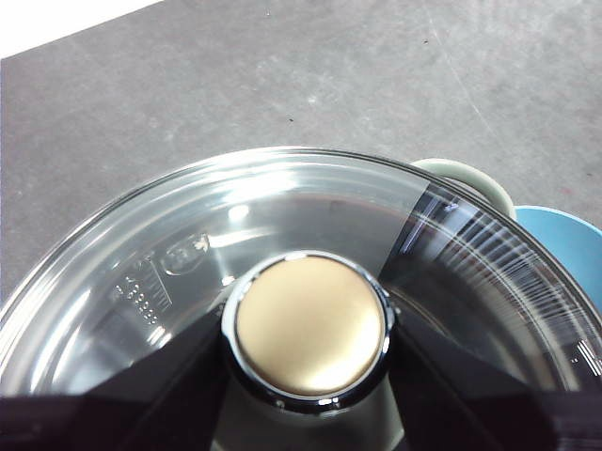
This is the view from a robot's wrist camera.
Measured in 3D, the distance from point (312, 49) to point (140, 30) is 21.0 centimeters.
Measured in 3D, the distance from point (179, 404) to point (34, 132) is 42.7 centimeters.
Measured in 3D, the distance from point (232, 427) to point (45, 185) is 34.9 centimeters.
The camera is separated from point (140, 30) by 52.0 centimeters.
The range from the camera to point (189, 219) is 18.2 centimeters.
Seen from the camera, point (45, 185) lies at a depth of 37.8 centimeters.
